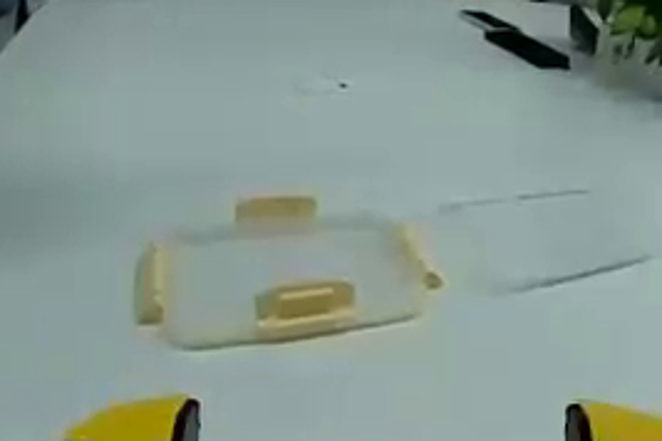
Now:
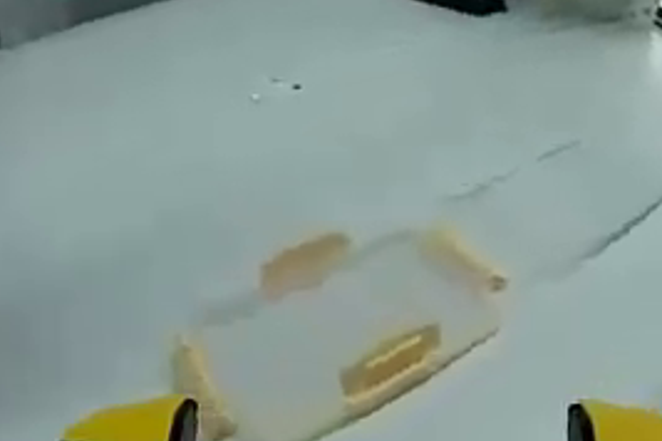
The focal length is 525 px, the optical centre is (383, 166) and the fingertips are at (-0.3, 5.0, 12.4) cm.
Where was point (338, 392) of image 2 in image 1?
[252, 314]
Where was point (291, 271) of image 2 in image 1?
[263, 219]
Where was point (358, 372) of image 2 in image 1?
[271, 301]
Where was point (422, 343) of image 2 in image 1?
[334, 296]
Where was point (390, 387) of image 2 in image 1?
[300, 326]
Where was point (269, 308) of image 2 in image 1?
[234, 243]
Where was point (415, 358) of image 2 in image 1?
[326, 308]
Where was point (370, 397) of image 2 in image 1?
[280, 328]
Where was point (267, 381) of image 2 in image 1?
[203, 295]
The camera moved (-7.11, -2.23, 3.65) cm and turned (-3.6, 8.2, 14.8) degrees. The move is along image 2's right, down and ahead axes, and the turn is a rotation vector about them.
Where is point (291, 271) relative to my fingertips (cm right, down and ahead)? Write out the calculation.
Match in image 1: (263, 219)
Lens distortion: small
Corrected for the turn = (263, 219) rotated by (3.6, -8.2, -14.8) degrees = (197, 227)
Shift in x = 197 − 291 = -94 px
Pixels from centre = 197 − 383 = -186 px
Depth = (focal length × move right − pixels from centre × move ahead) / shift = (525 × (-7.11) − (-186) × 3.65) / (-94) = (-3732.75 − (-678.9)) / (-94) = -3053.85 / (-94) = 32.5 cm
Right of the camera ≈ -5.8 cm
Down from the camera ≈ 6.7 cm
From the fingertips = (right, down, depth) − fingertips = (-5.8, 6.7, 32.5) − (-0.3, 5.0, 12.4) = (-5.5, 1.7, 20.1) cm
Between the fingers? no
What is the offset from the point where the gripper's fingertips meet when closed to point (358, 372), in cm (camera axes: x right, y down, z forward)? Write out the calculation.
Match in image 1: (271, 301)
Lens distortion: small
Corrected for the turn = (271, 301) rotated by (3.6, -8.2, -14.8) degrees = (228, 305)
Shift in x = 228 − 358 = -130 px
Pixels from centre = 228 − 383 = -155 px
Depth = (focal length × move right − pixels from centre × move ahead) / shift = (525 × (-7.11) − (-155) × 3.65) / (-130) = (-3732.75 − (-565.75)) / (-130) = -3167 / (-130) = 24.4 cm
Right of the camera ≈ -1.2 cm
Down from the camera ≈ 10.1 cm
From the fingertips = (right, down, depth) − fingertips = (-1.2, 10.1, 24.4) − (-0.3, 5.0, 12.4) = (-0.9, 5.1, 12.0) cm
Between the fingers? no
